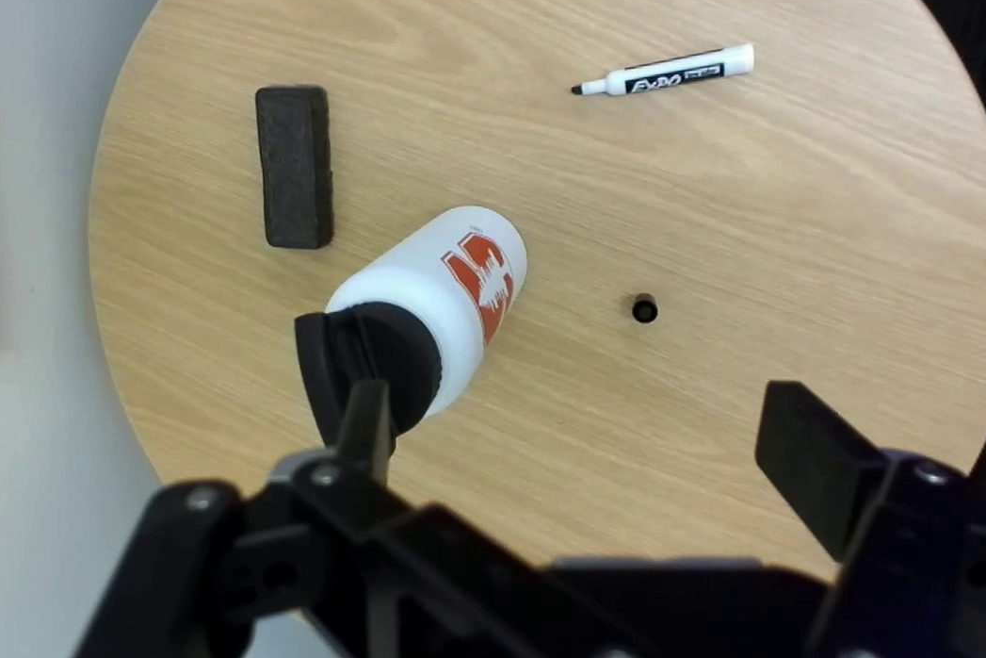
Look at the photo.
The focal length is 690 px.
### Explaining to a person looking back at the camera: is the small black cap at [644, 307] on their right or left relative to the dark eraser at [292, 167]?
left

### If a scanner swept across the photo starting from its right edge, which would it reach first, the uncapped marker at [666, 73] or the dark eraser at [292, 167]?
the uncapped marker

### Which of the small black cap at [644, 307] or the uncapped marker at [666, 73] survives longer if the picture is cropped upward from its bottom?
the uncapped marker

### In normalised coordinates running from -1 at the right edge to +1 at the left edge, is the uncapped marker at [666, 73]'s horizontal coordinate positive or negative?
negative

